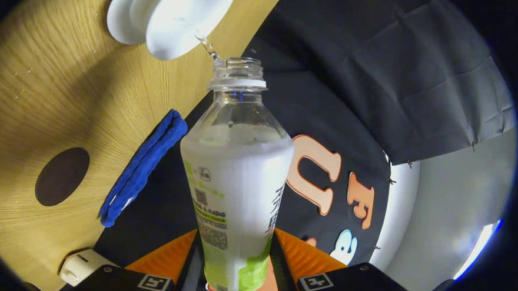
(1) How wide must the gripper open to fit around the bottle? Tell me briefly.
Solution: Close to 5.2 centimetres.
(2) Depth of the bottle from the viewer? Tell me briefly.
Solution: About 8.2 centimetres.
